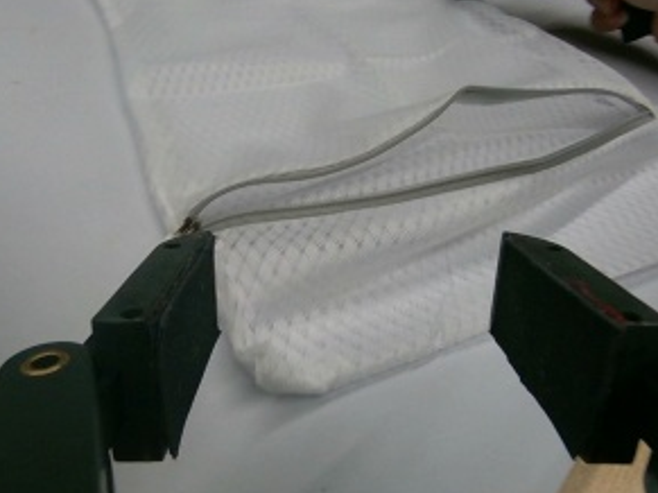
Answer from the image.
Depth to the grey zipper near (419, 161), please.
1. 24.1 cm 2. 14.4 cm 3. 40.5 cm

1

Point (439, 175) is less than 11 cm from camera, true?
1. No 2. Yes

1

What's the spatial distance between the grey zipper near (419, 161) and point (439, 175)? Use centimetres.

1.3 cm.

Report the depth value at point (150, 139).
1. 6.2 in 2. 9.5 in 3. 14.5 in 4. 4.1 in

2

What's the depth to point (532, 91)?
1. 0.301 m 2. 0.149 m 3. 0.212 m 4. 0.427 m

1

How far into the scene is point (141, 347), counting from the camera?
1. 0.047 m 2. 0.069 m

2

